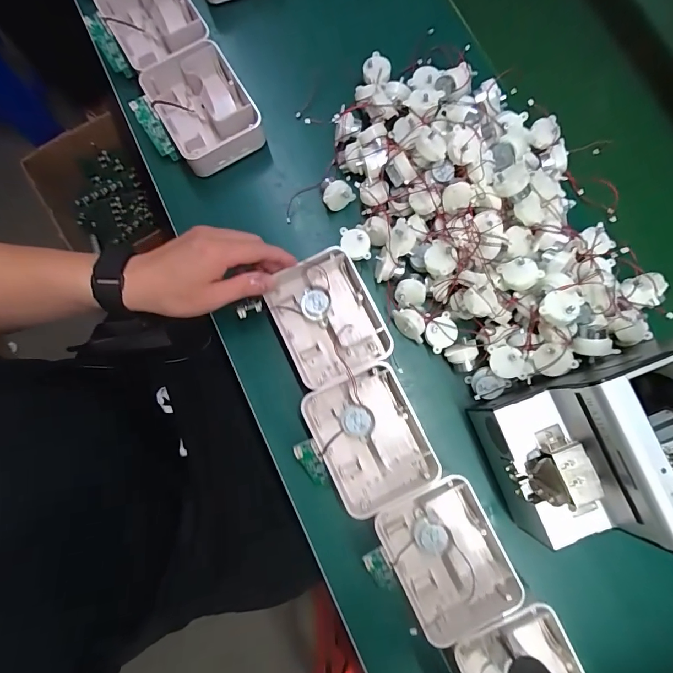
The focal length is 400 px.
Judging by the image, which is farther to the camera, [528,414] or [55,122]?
[55,122]

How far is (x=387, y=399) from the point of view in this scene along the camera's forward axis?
429 mm

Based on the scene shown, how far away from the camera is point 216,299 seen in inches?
14.57

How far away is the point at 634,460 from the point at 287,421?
0.332 meters

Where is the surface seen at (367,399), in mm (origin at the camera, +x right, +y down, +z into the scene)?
(32, 66, 428)

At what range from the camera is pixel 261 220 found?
495 mm

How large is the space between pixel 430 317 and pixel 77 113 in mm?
1394

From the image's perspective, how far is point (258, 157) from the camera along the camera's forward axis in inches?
19.43

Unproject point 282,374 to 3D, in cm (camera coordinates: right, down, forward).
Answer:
(-6.5, 4.6, 48.6)

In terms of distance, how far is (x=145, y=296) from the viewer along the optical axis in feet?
1.179

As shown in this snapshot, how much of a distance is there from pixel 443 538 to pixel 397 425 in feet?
0.372

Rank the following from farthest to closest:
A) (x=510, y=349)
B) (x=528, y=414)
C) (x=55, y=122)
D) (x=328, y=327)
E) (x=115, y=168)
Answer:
(x=55, y=122) → (x=115, y=168) → (x=328, y=327) → (x=510, y=349) → (x=528, y=414)

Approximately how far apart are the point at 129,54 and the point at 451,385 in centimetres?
55.9

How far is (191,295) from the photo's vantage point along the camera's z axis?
35.6 centimetres

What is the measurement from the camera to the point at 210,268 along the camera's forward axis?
360 millimetres

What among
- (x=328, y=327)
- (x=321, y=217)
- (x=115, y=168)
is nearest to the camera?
(x=328, y=327)

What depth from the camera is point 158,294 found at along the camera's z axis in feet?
1.172

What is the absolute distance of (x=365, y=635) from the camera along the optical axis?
0.404 m

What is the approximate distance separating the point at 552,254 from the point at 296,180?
0.959 ft

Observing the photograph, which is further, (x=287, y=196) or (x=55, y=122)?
(x=55, y=122)

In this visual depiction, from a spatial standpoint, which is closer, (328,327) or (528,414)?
(528,414)

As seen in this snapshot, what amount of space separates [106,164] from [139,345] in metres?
0.868

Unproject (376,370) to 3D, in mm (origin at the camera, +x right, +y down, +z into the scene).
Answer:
(40, 34, 404)
